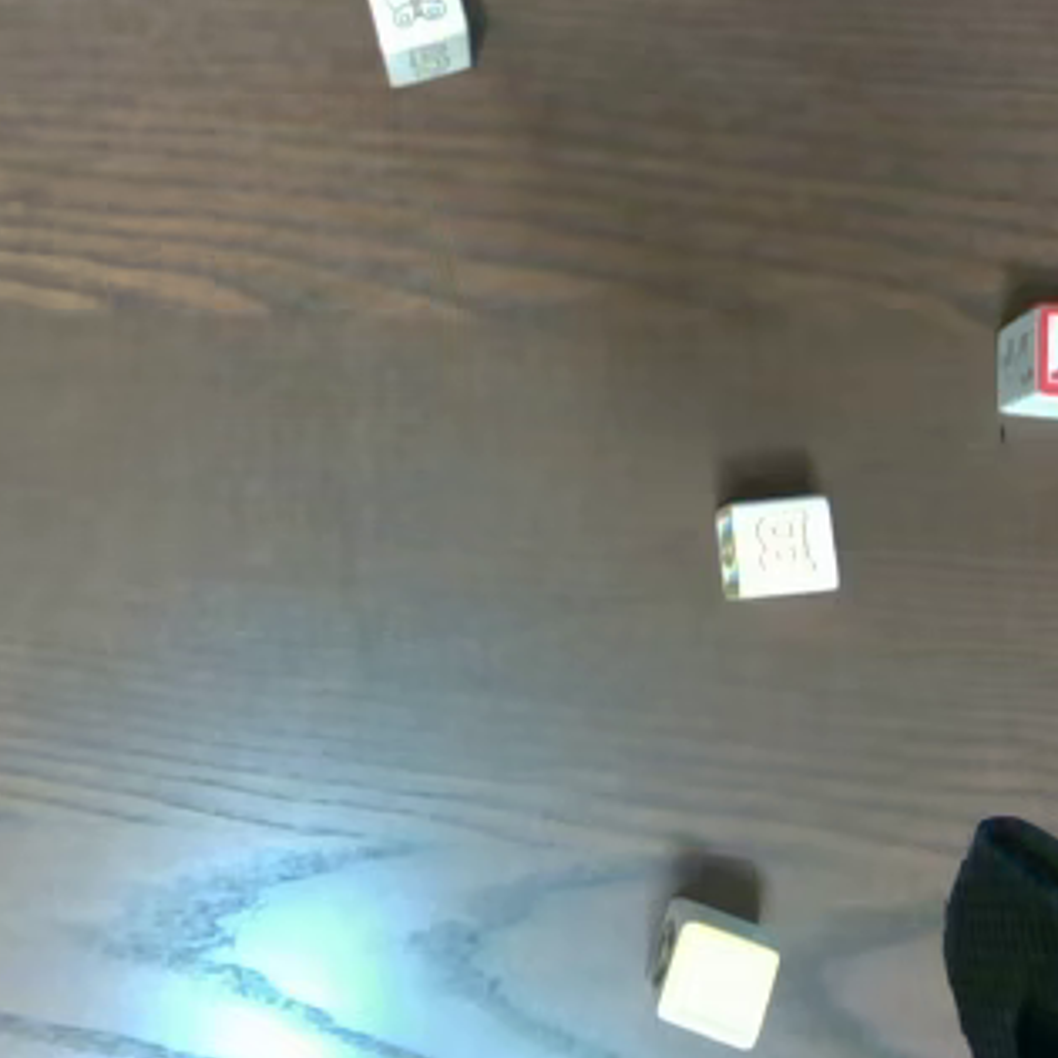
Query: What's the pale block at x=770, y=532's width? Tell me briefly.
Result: Looks like 3.5 cm.
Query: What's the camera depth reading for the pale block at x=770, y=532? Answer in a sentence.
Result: The pale block at x=770, y=532 sits about 34.0 cm away.
